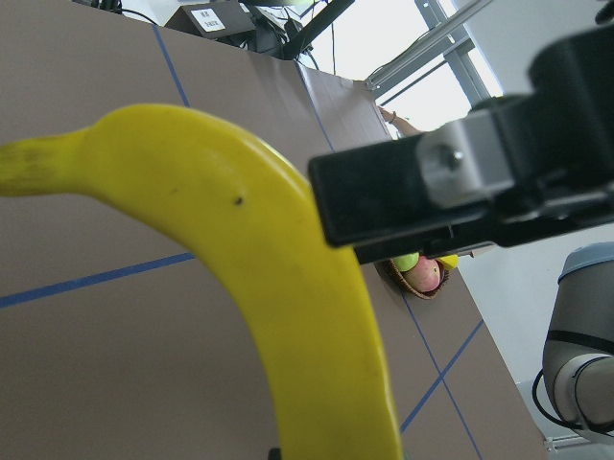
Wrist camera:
### Along the viewing direction, how far away is the point at (97, 107)?
58.4 centimeters

### Is the point at (142, 289) nearer than 70 centimeters to the camera or not?
Yep

### Relative to the camera, is the point at (524, 435) nearer than the point at (262, 394)?
Nope

